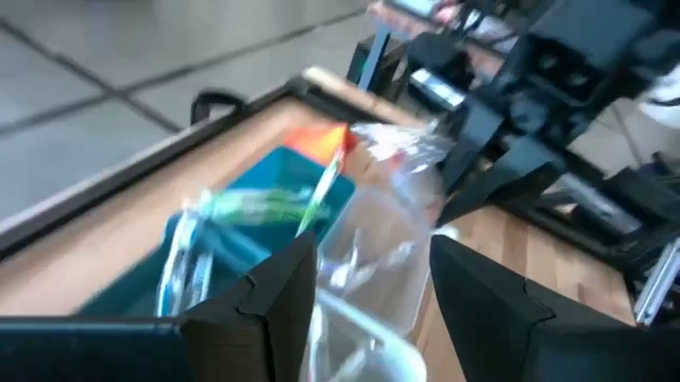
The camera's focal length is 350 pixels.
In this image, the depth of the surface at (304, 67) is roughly 2.89 m.
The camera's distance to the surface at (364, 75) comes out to 1.77 m.
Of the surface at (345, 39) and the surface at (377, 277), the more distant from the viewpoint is the surface at (345, 39).
